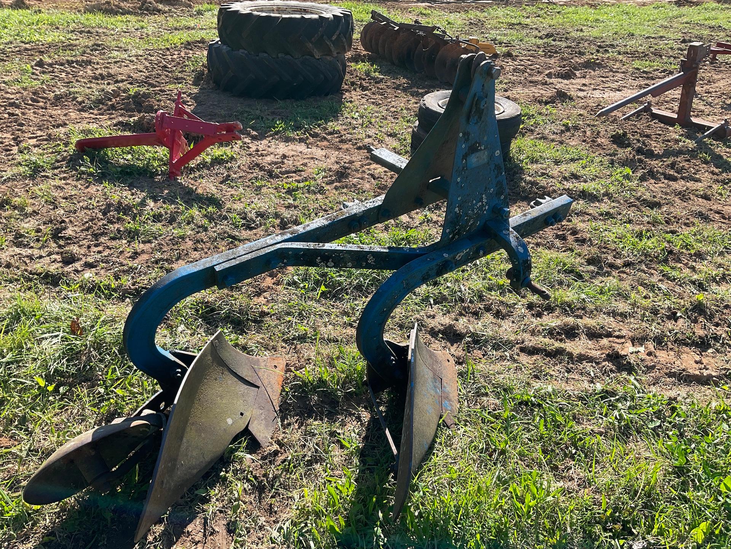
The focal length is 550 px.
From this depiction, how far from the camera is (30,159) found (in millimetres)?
4879

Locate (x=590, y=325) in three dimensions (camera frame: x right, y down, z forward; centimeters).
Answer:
(139, 31, 340)

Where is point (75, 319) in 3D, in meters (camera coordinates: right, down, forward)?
(-1.64, 0.25, 3.12)

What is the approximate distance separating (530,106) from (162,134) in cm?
440

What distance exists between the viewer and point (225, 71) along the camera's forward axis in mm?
6652

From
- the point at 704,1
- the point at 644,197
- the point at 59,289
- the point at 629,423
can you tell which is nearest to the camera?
the point at 629,423

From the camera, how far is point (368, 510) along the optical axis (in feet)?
7.48

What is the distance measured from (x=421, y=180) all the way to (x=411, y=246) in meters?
1.51

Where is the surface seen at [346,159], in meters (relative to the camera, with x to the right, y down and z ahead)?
(-0.19, -1.12, 5.38)

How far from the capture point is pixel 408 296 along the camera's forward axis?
11.5 feet

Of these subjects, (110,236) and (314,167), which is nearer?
(110,236)

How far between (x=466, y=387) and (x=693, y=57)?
558 centimetres

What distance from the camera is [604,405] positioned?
2.83 meters

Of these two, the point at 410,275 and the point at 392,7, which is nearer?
the point at 410,275

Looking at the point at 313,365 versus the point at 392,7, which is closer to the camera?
the point at 313,365

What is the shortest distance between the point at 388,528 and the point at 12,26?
9912 millimetres

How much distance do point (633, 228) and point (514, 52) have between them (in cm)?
573

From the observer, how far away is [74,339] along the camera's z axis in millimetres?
3014

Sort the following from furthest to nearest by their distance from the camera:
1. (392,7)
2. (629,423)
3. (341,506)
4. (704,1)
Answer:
1. (704,1)
2. (392,7)
3. (629,423)
4. (341,506)

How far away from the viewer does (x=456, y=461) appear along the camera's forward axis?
2514 millimetres

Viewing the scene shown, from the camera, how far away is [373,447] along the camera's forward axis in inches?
102

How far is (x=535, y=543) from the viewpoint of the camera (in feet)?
7.18

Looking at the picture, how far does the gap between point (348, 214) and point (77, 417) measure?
1602 mm
